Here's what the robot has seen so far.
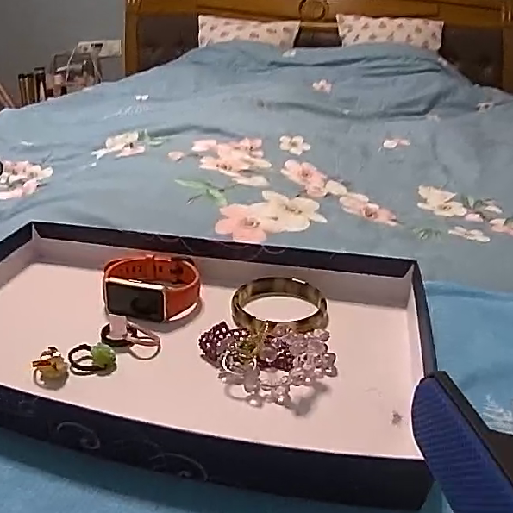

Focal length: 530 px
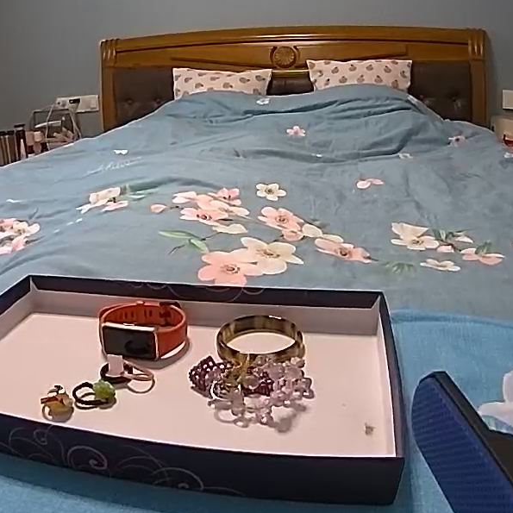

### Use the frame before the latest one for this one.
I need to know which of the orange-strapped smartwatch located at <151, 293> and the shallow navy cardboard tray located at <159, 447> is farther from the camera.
I'd go with the orange-strapped smartwatch.

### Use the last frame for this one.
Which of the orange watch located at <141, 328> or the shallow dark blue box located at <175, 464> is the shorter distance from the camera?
The nearer one is the shallow dark blue box.

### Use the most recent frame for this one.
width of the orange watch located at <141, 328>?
Somewhere near 6.3 cm.

